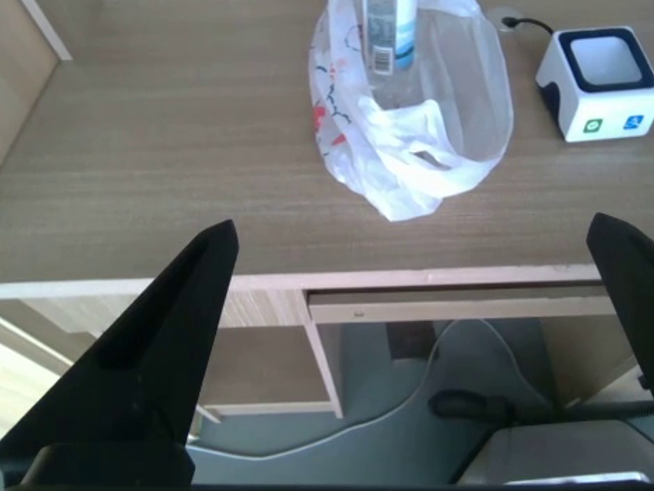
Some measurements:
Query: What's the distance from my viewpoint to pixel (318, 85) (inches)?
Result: 18.4
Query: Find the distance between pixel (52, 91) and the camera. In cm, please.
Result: 58.3
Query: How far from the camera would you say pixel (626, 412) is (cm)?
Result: 91.3
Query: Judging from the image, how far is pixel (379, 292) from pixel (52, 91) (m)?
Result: 0.462
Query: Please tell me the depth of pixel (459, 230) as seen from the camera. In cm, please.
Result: 42.4
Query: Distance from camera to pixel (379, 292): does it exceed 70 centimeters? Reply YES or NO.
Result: NO
